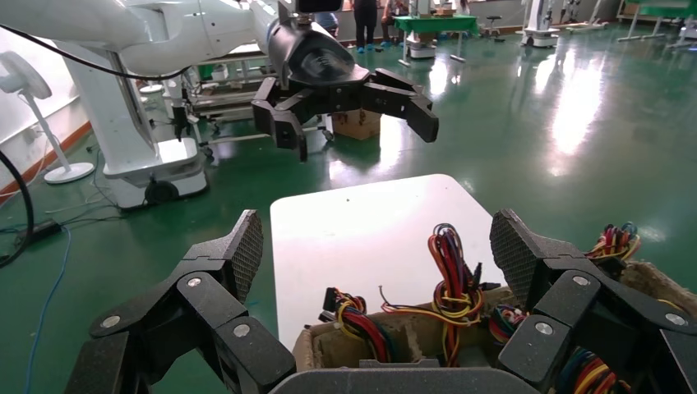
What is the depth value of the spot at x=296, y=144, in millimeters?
261 millimeters
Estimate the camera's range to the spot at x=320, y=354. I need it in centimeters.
35.0 centimeters
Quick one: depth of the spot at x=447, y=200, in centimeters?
101.4 centimeters
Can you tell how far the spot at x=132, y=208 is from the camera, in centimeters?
230.2 centimeters
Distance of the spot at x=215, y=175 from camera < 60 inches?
no
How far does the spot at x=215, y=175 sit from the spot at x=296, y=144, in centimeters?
256.7 centimeters
